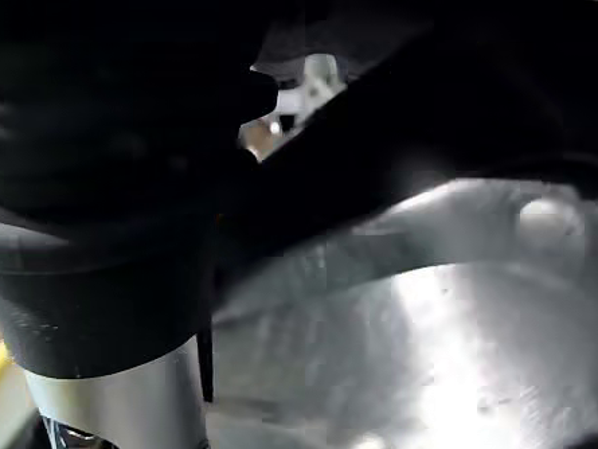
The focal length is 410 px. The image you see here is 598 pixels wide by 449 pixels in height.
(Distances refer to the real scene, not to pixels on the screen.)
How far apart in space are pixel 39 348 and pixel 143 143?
37mm

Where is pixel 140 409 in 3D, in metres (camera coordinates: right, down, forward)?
(-0.028, 0.032, 0.073)

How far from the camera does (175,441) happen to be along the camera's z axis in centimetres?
7.8

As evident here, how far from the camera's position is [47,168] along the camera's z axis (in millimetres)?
55

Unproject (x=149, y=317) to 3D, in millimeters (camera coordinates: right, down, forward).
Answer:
(-25, 15, 67)

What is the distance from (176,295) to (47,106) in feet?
0.112

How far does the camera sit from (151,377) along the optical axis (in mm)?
72

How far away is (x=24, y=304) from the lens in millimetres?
61

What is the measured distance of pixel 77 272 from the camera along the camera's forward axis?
2.31 inches

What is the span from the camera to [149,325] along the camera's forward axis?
0.223ft

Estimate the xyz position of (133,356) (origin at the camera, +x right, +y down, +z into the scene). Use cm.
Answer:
(-2.8, 2.2, 6.9)

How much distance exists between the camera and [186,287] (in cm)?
7.0

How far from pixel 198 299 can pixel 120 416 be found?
0.024m

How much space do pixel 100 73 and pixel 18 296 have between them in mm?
35

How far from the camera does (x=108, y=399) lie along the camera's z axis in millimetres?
70

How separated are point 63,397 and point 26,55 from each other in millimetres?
54

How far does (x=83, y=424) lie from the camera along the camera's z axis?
2.81 inches

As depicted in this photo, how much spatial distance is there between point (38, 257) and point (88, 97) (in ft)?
0.075
